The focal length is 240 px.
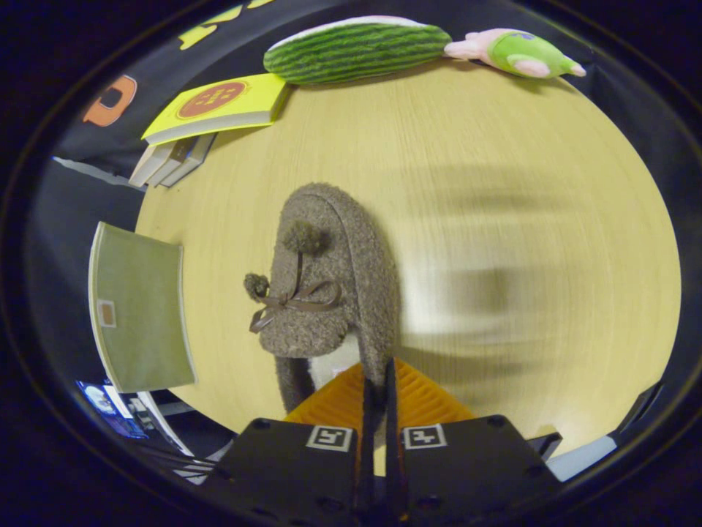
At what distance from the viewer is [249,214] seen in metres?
0.263

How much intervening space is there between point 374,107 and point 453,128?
11.3 centimetres

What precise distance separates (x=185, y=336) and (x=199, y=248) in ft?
0.520

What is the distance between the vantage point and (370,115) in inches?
9.18

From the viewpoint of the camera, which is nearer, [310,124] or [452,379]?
[452,379]

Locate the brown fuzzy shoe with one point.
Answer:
(330,293)

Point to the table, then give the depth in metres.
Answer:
[523, 183], 0.150 metres

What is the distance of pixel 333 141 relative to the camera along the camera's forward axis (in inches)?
9.50

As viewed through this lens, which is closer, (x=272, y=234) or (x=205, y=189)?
(x=272, y=234)

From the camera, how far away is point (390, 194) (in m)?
0.196

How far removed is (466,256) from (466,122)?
17.3 centimetres

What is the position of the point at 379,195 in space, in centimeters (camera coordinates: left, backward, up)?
(-2.4, -19.9, 6.9)

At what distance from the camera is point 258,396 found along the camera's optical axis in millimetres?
204

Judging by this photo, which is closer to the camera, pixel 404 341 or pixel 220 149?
pixel 404 341

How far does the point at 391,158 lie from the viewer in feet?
0.673

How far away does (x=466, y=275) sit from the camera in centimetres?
15.6

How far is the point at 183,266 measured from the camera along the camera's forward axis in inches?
12.35

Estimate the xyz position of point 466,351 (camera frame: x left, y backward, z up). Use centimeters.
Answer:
(-8.1, -14.3, -7.3)

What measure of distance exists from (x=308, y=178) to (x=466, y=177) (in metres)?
0.161
